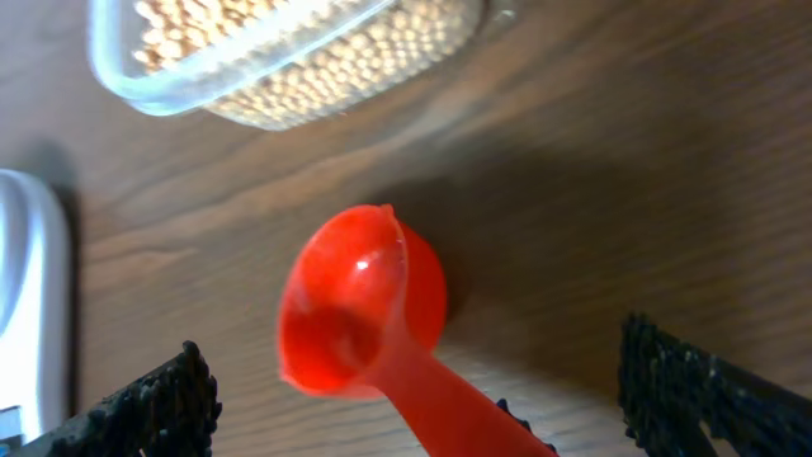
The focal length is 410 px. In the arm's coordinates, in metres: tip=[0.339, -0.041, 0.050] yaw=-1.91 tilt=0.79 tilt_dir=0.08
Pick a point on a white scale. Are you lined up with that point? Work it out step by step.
White scale: pixel (34, 354)
Spot straight below the gripper: (465, 365)
Offset right in the image ≈ -0.233 m
Offset up in the image ≈ -0.001 m
Image right, in the arm's axes = (cos(yaw), sin(yaw)) = (cos(-1.91), sin(-1.91)) = (-0.333, -0.943)
Image up, in the arm's axes = (-sin(yaw), cos(yaw)) = (0.943, -0.333)
Move = offset right × image right + offset up × image up = -0.233 × (-0.333, -0.943) + (-0.001) × (0.943, -0.333) = (0.077, 0.220) m
Goal = tip + move = (0.339, -0.041) + (0.077, 0.220) = (0.416, 0.179) m
Distance to move = √(0.077² + 0.220²) = 0.233 m
Lined up (within 0.02 m)? 0.233 ≥ 0.02, so no
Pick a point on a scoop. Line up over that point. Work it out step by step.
Scoop: pixel (362, 312)
Spot straight below the gripper: (465, 365)
Offset right in the image ≈ -0.040 m
Offset up in the image ≈ 0.020 m
Image right, in the arm's axes = (cos(yaw), sin(yaw)) = (cos(-1.91), sin(-1.91)) = (-0.333, -0.943)
Image up, in the arm's axes = (-sin(yaw), cos(yaw)) = (0.943, -0.333)
Move = offset right × image right + offset up × image up = -0.040 × (-0.333, -0.943) + 0.020 × (0.943, -0.333) = (0.032, 0.031) m
Goal = tip + move = (0.339, -0.041) + (0.032, 0.031) = (0.371, -0.010) m
Distance to move = √(0.032² + 0.031²) = 0.045 m
Lined up before moving (within 0.02 m)? 0.045 ≥ 0.02, so no
